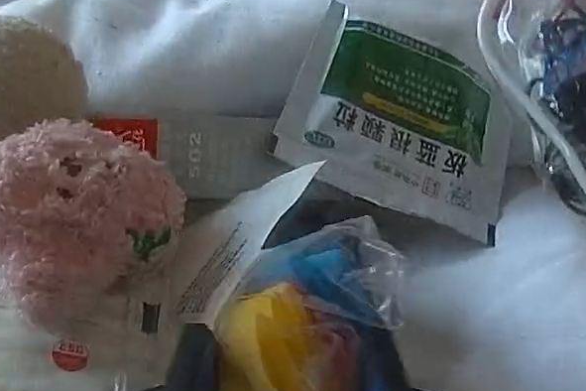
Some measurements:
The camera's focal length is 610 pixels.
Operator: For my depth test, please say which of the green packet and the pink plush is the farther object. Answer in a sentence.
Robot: Of the pair the green packet and the pink plush, the one farther out is the green packet.
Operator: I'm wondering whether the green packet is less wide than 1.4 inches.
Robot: No
